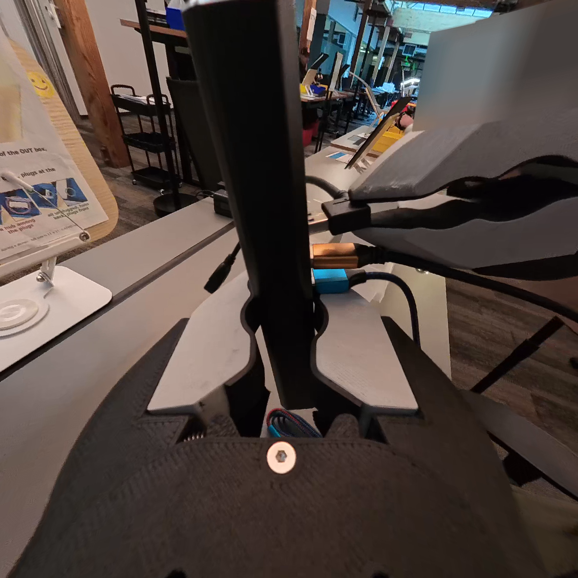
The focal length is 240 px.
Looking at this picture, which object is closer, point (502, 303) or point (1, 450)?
point (1, 450)

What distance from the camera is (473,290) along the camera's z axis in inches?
73.56

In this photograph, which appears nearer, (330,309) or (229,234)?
(330,309)

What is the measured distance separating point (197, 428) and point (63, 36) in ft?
10.799

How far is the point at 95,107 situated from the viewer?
222.4 cm

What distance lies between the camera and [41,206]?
0.305 m

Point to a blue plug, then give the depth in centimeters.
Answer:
[331, 281], 10.4 centimeters

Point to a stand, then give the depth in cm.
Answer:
[66, 291], 43.0 cm

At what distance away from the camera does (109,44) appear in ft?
11.117

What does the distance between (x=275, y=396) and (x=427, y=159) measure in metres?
0.347

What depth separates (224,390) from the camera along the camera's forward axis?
0.067m

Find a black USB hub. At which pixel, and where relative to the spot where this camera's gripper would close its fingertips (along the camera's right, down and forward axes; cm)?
[256,175], offset (-0.9, -2.3, -7.5)

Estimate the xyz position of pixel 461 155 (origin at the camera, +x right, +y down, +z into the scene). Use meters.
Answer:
(0.052, -0.040, 0.073)

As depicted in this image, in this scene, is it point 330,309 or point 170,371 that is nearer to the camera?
point 170,371

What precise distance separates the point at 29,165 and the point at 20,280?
0.251 meters

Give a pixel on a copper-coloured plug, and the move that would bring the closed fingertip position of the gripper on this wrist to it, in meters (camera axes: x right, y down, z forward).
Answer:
(336,255), offset (0.020, -0.004, -0.045)

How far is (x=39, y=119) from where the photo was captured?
29.6cm

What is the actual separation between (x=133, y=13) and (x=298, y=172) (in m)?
5.879

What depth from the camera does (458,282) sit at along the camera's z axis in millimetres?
1920

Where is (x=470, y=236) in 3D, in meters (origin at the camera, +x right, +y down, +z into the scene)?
(0.068, -0.020, 0.091)

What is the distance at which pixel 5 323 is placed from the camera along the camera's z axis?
1.182ft

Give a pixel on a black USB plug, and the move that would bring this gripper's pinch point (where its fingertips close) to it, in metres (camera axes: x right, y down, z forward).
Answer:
(347, 216), offset (0.022, -0.017, -0.055)
